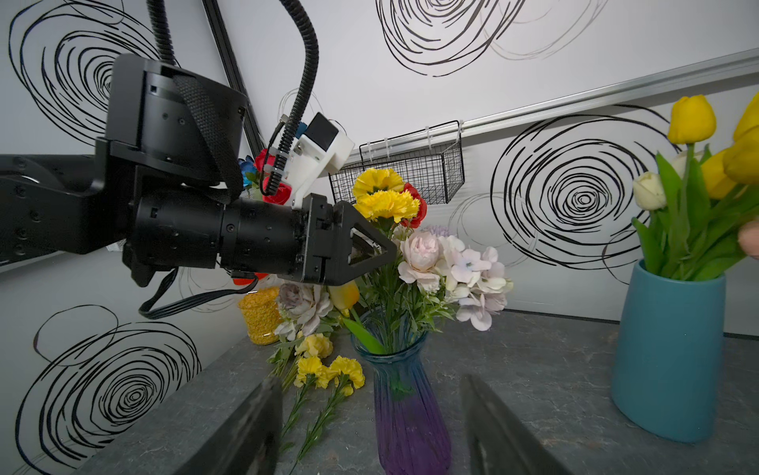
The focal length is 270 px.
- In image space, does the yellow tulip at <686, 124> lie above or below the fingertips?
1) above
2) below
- 1)
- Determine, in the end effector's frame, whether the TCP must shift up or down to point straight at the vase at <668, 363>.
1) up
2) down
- 2)
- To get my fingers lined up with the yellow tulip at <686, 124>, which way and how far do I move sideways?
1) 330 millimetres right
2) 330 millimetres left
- 1)
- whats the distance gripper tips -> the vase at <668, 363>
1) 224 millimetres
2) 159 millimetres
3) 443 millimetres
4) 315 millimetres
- 3)
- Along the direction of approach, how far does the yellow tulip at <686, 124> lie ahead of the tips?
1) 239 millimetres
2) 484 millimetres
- 1)
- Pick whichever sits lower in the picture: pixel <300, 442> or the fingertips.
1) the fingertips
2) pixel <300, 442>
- 2)
